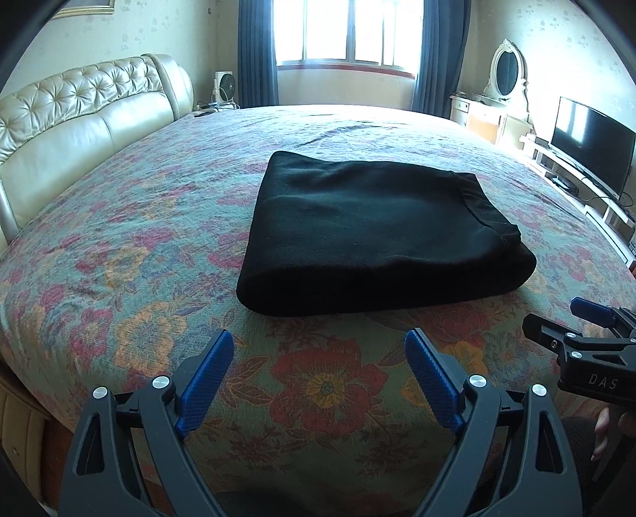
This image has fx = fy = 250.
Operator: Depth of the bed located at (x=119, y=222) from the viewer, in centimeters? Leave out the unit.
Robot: 30.7
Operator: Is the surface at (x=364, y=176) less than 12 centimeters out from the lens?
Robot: no
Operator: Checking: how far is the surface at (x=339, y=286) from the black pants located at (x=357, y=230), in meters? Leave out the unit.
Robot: 0.055
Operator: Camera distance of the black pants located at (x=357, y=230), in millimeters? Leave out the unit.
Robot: 192
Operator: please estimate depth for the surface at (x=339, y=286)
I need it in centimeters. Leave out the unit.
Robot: 16.2
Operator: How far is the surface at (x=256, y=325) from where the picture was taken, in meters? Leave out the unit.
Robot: 0.182
